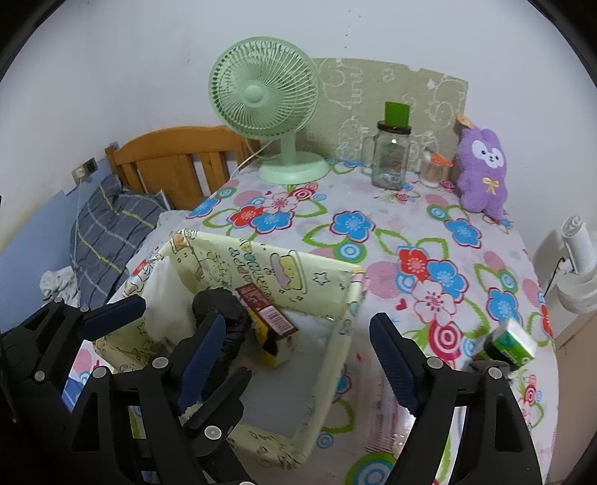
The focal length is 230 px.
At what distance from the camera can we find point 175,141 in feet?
2.199

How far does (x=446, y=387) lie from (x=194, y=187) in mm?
936

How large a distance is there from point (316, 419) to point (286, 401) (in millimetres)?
99

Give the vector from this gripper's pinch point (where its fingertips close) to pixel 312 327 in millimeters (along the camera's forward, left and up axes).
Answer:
(103, -15, -38)

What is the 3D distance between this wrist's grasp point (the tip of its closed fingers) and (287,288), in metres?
0.087

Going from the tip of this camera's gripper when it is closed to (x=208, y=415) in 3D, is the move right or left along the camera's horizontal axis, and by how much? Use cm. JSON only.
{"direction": "left", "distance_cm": 3.8}

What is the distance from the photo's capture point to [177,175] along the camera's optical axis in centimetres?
79.0

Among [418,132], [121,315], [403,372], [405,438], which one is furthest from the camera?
[418,132]

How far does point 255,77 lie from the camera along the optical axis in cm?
29.4

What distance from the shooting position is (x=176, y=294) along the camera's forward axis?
0.194m

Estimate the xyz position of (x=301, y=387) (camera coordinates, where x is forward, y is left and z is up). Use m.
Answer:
(0.192, -0.005, -0.125)

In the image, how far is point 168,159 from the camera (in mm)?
744

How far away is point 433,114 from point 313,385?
595 millimetres

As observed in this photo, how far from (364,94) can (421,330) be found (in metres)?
0.521

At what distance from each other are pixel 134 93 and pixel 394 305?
111.9 cm

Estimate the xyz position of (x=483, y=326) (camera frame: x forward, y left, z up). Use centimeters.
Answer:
(21.2, -24.0, -9.1)

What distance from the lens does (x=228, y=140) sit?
0.614 m

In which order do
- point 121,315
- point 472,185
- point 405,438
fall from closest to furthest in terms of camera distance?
point 121,315 < point 405,438 < point 472,185

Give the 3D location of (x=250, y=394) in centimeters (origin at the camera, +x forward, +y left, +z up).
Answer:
(18.9, 4.4, -13.3)

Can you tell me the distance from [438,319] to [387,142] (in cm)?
33.3

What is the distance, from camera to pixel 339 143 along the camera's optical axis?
1.818 feet

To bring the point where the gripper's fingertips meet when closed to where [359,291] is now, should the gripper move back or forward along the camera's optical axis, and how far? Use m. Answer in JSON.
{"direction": "forward", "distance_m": 0.031}

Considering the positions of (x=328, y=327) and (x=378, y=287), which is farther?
(x=378, y=287)

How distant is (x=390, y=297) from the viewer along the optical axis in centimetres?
26.3

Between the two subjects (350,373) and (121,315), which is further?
(350,373)

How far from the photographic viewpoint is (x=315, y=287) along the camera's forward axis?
7.86 inches

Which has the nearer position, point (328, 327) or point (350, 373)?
point (350, 373)
